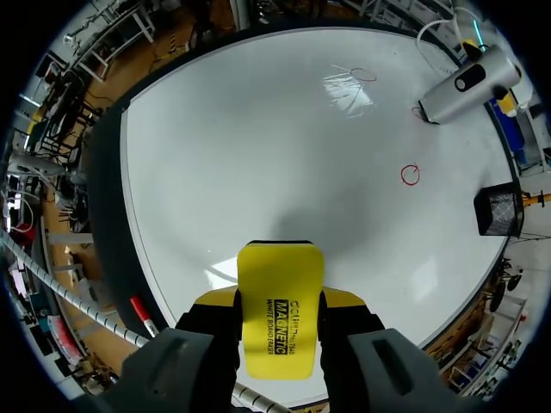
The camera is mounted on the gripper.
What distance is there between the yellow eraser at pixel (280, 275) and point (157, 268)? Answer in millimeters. I'd say 175 mm.
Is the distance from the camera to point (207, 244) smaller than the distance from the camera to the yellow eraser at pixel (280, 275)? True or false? False
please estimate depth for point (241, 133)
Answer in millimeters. I'd say 187 mm.
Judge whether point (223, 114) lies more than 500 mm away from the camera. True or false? False
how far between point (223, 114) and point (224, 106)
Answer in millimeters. 14 mm or so.
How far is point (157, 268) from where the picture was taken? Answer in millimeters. It's roughly 177 mm from the lens.
